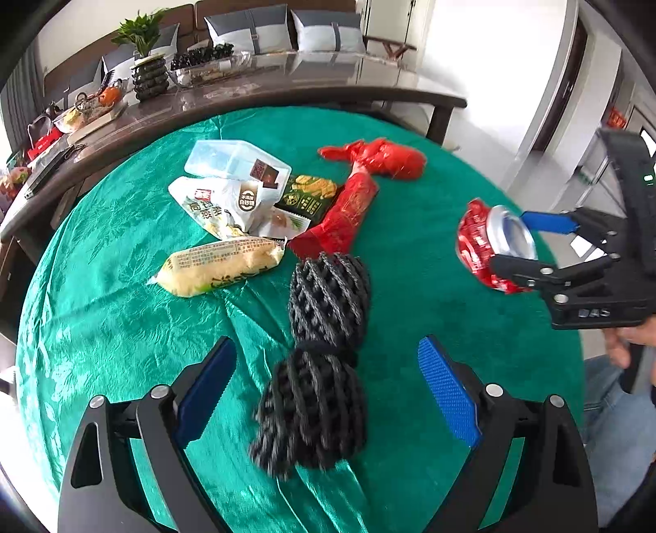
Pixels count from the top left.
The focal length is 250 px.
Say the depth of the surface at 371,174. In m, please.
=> Close to 0.264 metres.
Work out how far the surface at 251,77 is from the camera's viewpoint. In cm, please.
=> The camera is 45.1 centimetres from the surface at 251,77.
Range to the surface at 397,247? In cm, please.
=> Its depth is about 20.4 centimetres.
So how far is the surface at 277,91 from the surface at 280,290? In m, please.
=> Roughly 0.405 metres in a straight line.
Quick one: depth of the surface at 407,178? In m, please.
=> That's 0.261 metres.
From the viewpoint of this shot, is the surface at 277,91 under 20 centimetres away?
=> no
